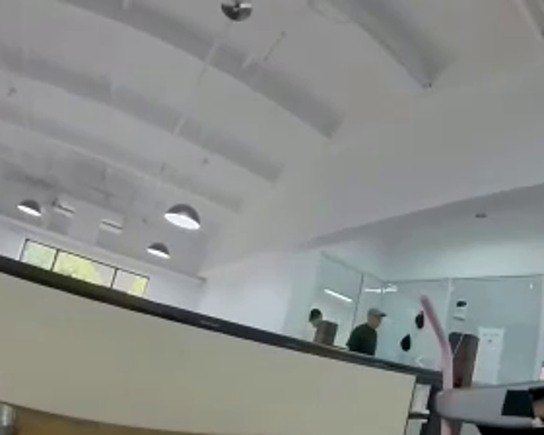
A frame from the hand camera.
Please compare pixel x=243, y=181 and pixel x=183, y=218 and say which is nearer to the camera.
[a] pixel x=183, y=218
[b] pixel x=243, y=181
=> a
Quick one: depth of pixel x=428, y=86?
[a] 1.57 m
[b] 2.64 m
=> b
Pixel x=469, y=195 from pixel x=261, y=107, distance?
[a] 2.78 m
[b] 1.46 m
=> a
Depth-wise, which is further back, pixel x=399, y=144 or pixel x=469, y=195?
[a] pixel x=399, y=144
[b] pixel x=469, y=195
=> a
